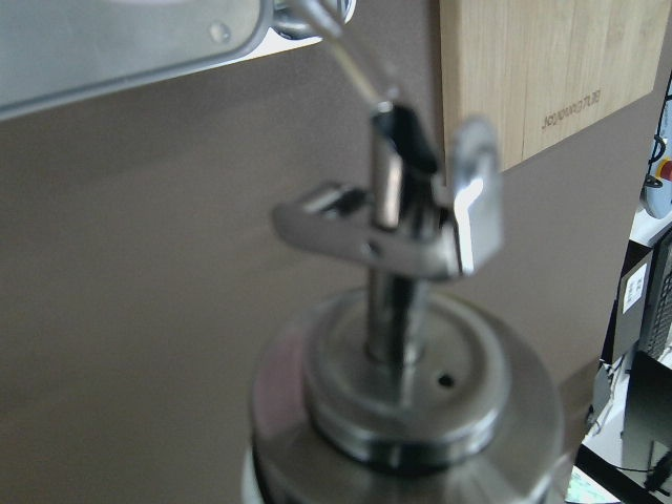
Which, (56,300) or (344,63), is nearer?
(56,300)

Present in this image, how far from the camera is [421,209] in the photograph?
0.15 metres

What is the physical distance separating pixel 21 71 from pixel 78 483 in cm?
24.1

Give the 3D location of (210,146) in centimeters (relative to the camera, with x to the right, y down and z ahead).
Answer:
(-6.4, -5.3, 24.7)

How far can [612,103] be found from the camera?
0.41 m

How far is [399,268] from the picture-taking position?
155 millimetres

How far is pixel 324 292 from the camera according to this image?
336 millimetres

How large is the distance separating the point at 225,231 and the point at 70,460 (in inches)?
6.30

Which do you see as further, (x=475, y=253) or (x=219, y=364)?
(x=219, y=364)

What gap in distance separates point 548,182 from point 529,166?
1.55 inches

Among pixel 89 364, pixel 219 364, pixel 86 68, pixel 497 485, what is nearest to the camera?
pixel 497 485

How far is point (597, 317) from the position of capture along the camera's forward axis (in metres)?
0.64

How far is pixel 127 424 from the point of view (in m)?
0.29

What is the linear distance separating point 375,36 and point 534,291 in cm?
34.0

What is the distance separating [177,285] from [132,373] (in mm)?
59

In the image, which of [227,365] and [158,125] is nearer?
[158,125]

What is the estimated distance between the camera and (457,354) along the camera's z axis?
16.4cm

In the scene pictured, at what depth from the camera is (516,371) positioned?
0.646ft

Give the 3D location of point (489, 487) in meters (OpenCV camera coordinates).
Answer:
(0.045, 0.069, 0.142)

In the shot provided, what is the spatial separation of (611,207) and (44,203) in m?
0.53

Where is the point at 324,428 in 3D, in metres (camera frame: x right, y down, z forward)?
(-0.004, 0.053, 0.144)

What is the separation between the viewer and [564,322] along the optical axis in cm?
58.4

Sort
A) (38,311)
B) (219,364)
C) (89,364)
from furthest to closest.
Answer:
(219,364)
(89,364)
(38,311)
